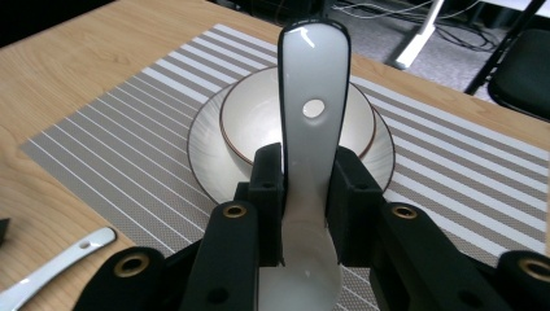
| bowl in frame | Yes. |
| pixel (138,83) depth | 13.3 inches. |
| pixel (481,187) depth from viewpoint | 10.3 inches. |
